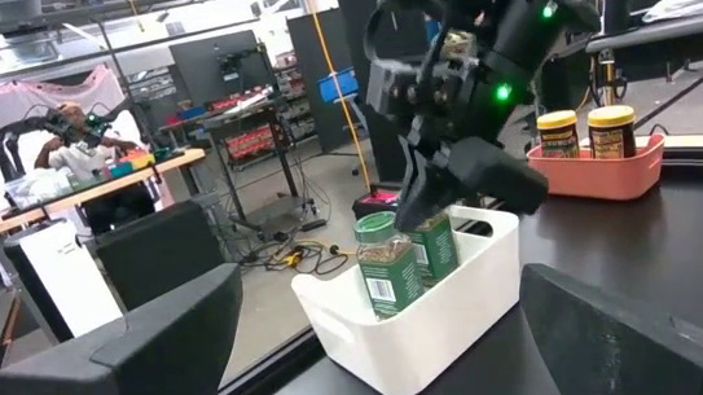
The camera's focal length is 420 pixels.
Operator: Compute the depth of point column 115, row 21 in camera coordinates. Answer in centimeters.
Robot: 412.1
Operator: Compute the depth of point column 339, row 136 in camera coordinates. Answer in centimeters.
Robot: 488.0
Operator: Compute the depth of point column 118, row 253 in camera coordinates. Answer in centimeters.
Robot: 219.4
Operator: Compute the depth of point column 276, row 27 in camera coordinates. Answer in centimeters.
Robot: 498.1
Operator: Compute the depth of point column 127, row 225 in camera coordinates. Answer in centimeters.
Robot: 230.1
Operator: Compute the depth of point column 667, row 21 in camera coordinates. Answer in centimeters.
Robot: 86.6
